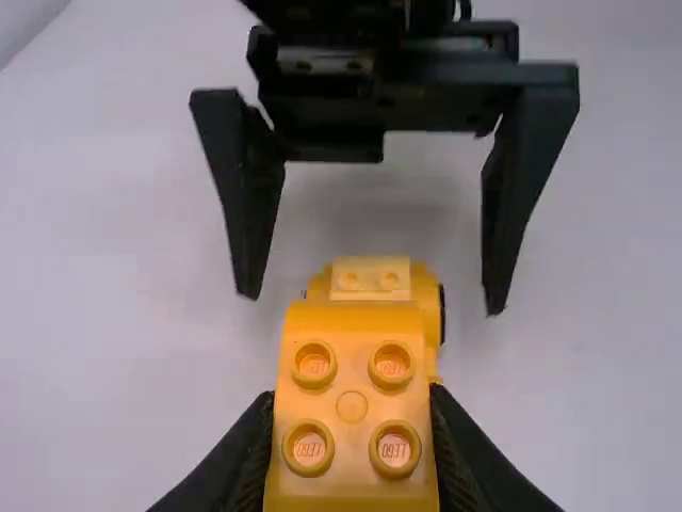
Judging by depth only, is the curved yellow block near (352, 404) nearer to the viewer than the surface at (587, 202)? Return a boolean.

True

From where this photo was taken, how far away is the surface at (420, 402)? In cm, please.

8.3 cm.

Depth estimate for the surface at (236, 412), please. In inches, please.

7.1 in.

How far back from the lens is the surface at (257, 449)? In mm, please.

69 mm.

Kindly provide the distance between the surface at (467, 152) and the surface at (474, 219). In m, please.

0.055 m.

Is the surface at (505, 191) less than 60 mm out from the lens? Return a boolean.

False

